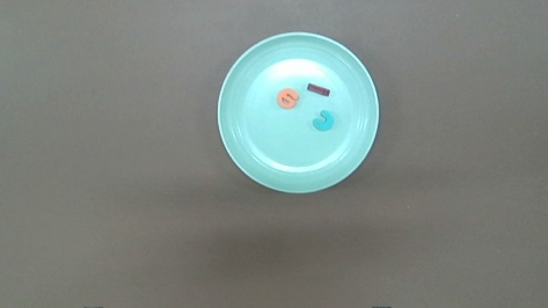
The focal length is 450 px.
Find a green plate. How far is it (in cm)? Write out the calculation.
Position in the image: (304, 147)
Opposite edges: (218, 112), (378, 112)
Size in pixels = 378 - 218 = 160 px
Actual size ~ 19.7 cm
Distance = focal length * actual size / size in pixels = 450 * 19.7 / 160 = 55.4 cm
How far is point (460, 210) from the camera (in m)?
0.584
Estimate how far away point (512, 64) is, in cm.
55.6
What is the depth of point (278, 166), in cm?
57.9
